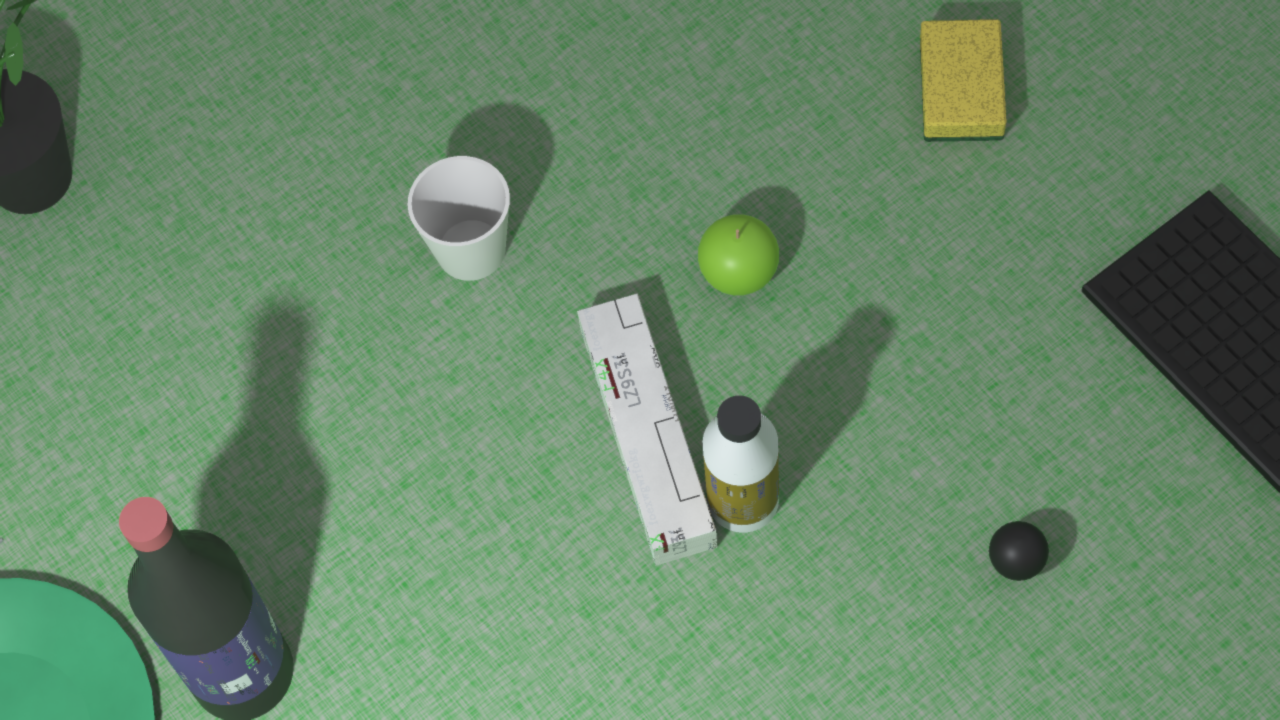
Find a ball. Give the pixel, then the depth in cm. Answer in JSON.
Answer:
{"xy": [1018, 550], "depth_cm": 176.0}

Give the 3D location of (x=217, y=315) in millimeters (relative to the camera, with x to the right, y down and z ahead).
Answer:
(-328, -35, 1923)

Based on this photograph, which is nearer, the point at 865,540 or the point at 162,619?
the point at 162,619

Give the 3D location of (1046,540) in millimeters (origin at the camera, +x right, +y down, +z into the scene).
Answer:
(291, 129, 1775)

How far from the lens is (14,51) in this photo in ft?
6.050

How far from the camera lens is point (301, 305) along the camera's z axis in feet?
6.308

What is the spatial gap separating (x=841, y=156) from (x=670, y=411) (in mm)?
271

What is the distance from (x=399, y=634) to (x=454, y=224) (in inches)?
13.24

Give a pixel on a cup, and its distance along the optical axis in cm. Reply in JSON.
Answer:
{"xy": [462, 215], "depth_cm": 193.5}

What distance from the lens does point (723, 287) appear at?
1.874 meters

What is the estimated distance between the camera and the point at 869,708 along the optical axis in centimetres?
176.0

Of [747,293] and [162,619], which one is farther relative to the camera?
[747,293]

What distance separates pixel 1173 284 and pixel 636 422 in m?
0.420

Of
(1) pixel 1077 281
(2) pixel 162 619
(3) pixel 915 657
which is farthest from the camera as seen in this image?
(1) pixel 1077 281

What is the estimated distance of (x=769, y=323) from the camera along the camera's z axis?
1.893 meters

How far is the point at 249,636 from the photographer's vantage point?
1671 millimetres

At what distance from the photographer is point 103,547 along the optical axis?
6.056ft

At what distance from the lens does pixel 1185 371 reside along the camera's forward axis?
72.50 inches

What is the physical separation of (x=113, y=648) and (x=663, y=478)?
16.39 inches
